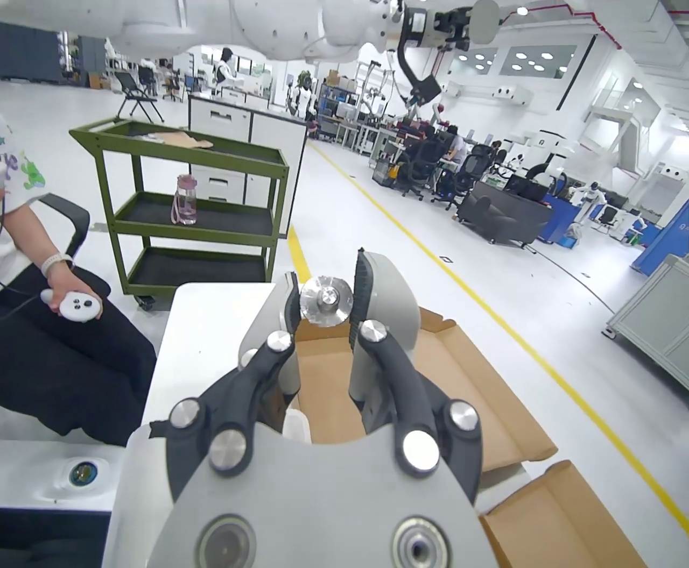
1. For this image, is the camera closer to the spot at pixel column 261, row 292 or not, when compared with the spot at pixel column 471, row 293?
Yes.
2. Work out which of the spot at pixel column 105, row 303 and the spot at pixel column 191, row 200 is closer to the camera.
The spot at pixel column 105, row 303.
3. Which is nearer in depth, the spot at pixel column 439, row 161 or the spot at pixel column 442, row 220?
The spot at pixel column 442, row 220.
4. How far does the spot at pixel column 105, row 303 sit from the spot at pixel column 261, row 292 (cm)? A rough figure will do. Say it as you would aloud.
Thirty-eight centimetres.
5. Quick one: depth of the spot at pixel column 131, row 84 (cm)? A rough figure will do. Say it as you would aloud.
Three hundred eighty-eight centimetres.
